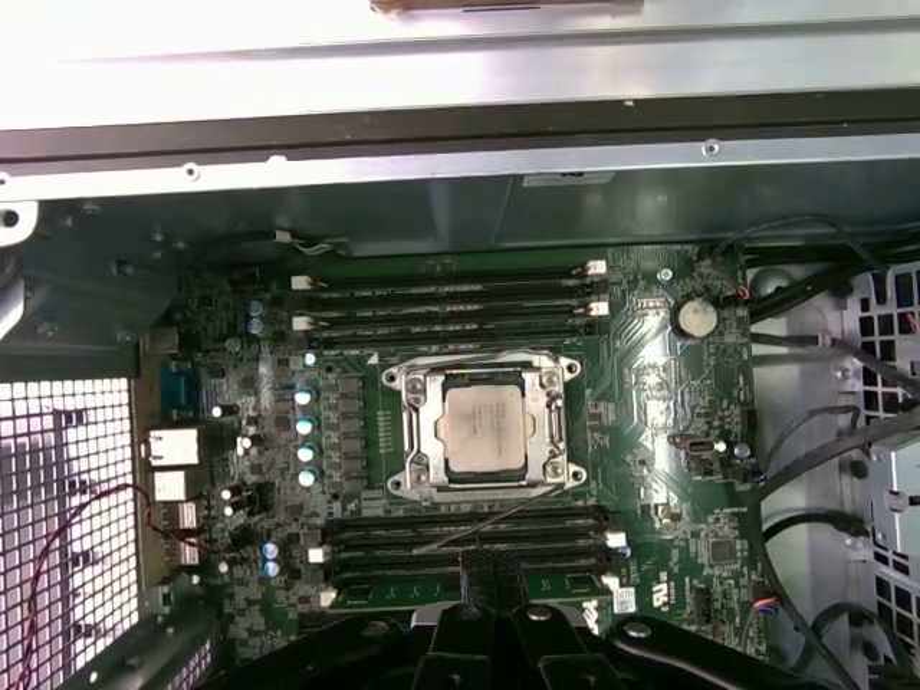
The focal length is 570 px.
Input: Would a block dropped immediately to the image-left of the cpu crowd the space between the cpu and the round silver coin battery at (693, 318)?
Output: no
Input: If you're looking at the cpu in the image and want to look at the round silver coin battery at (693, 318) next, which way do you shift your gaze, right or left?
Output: right
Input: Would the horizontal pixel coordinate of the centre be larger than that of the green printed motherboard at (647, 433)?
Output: no
